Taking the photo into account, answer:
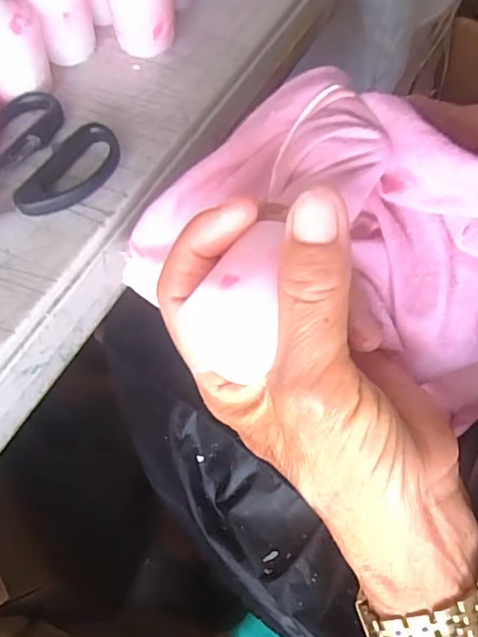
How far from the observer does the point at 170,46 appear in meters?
0.34

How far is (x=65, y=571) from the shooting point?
0.80 m

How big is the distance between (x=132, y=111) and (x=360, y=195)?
0.18 m

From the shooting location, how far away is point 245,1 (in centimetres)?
37.6

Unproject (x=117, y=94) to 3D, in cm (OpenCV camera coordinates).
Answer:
(-6.9, -12.2, 33.0)

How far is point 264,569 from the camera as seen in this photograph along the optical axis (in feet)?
1.09

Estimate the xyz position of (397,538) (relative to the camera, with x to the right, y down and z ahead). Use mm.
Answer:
(50, 70, 164)

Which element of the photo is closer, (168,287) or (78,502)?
(168,287)

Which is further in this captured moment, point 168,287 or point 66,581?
point 66,581

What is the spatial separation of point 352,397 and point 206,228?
0.07 metres

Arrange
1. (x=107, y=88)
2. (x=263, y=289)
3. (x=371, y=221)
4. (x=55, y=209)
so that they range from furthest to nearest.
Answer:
(x=107, y=88) → (x=55, y=209) → (x=371, y=221) → (x=263, y=289)

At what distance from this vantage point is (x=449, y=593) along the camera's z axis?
16.7 centimetres

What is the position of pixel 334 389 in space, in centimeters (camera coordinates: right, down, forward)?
(2.7, 2.1, 15.1)

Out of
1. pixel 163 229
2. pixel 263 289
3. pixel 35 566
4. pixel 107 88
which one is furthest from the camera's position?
pixel 35 566

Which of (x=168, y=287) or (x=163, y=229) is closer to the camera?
(x=168, y=287)

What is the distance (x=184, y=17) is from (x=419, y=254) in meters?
0.24

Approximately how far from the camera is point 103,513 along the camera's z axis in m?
0.87

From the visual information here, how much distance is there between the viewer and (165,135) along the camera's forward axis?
1.031 feet

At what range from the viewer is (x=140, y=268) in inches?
10.34

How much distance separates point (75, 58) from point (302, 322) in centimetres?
26.6

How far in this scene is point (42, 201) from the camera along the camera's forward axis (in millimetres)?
279

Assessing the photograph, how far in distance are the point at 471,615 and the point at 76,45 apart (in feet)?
1.14

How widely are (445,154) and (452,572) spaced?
13.9cm
